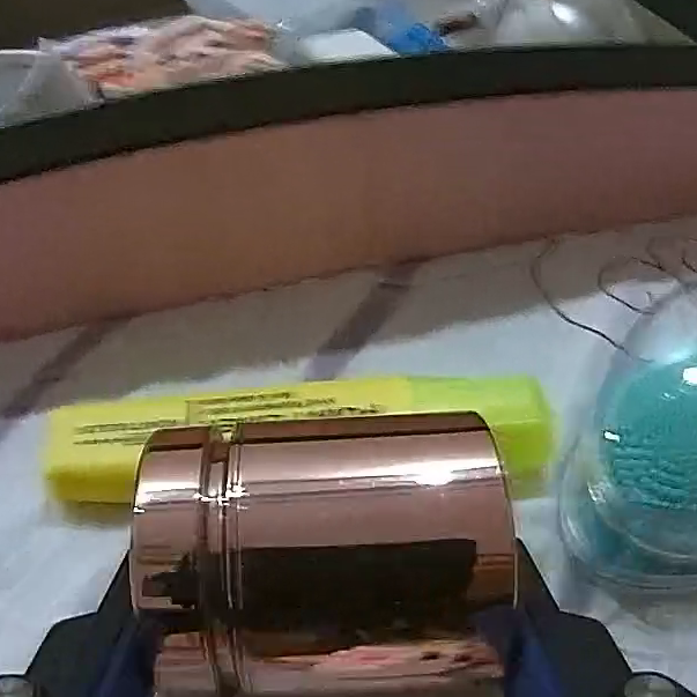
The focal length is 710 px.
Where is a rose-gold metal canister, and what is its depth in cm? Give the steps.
Position in the image: (309, 557)
Edge pixels: (130, 565), (516, 547)
Size in pixels = √((516 − 130)² + (565 − 547)²) = 386 px
Actual size ≈ 5.4 cm
Depth = focal length × actual size / size in pixels = 710 × 5.4 / 386 = 9.9 cm
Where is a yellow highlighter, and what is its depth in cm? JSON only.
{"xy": [90, 458], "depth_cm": 13.6}
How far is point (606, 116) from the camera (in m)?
0.167
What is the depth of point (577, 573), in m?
0.127
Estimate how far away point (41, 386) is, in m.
0.162
